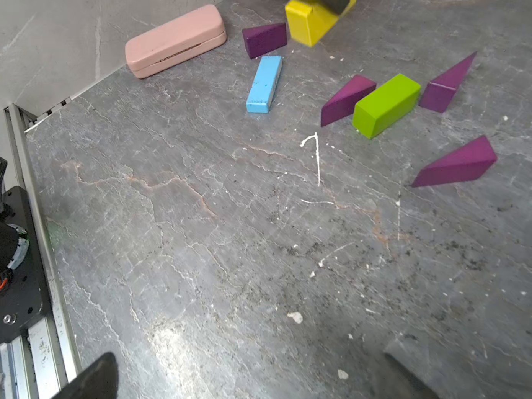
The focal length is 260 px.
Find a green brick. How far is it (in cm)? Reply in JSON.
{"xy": [390, 103], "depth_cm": 26.4}
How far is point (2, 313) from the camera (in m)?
0.28
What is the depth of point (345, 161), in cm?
27.9
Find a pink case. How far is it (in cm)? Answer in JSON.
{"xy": [191, 34], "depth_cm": 39.6}
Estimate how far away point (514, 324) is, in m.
0.19
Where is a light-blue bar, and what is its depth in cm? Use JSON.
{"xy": [270, 66], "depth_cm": 34.8}
